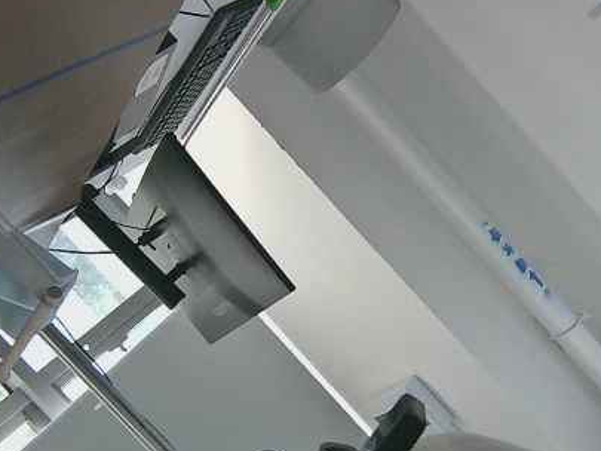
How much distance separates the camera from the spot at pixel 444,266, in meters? About 2.593 m from the camera.
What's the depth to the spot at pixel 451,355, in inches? Estimated at 100.3 in.
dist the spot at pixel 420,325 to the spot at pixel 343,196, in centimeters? They're about 56.2 cm apart.
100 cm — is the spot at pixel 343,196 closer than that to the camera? No.
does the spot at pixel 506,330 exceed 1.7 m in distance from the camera Yes.
